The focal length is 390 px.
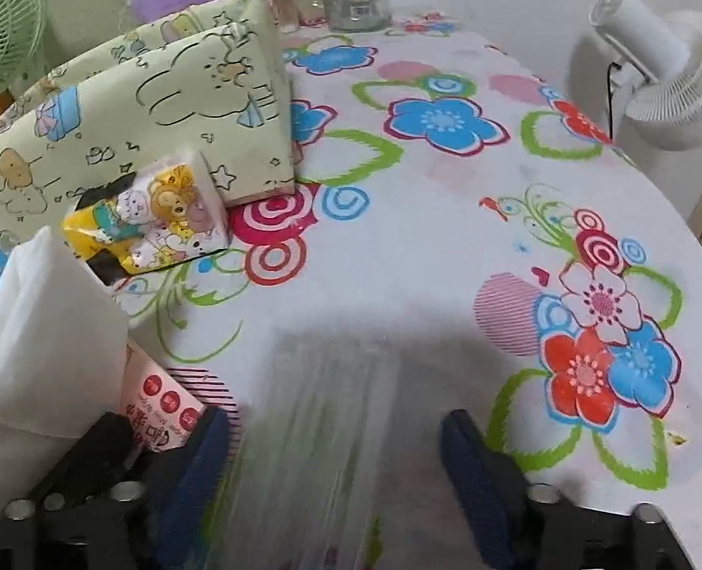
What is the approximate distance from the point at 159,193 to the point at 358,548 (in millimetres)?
155

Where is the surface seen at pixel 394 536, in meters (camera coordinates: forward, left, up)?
(0.100, -0.014, -0.076)

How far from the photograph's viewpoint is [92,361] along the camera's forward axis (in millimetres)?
98

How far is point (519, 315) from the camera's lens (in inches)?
5.64

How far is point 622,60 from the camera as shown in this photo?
428 millimetres

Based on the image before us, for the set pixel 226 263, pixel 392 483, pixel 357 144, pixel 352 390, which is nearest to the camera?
pixel 392 483

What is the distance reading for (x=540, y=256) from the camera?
160 mm

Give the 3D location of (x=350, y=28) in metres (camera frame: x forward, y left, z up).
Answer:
(0.401, -0.003, 0.315)

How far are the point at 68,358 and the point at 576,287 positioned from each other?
0.617 ft

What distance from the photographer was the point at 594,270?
152 millimetres

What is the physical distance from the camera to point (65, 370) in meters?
0.085

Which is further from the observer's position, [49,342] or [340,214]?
[340,214]

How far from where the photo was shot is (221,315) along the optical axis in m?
0.160

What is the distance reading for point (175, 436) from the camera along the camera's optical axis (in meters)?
0.122

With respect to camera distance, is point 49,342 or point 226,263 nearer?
point 49,342

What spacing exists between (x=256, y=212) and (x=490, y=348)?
0.442ft

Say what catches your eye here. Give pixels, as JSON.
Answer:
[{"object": "clear wrapper", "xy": [301, 483]}]

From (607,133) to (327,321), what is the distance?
2.113 ft
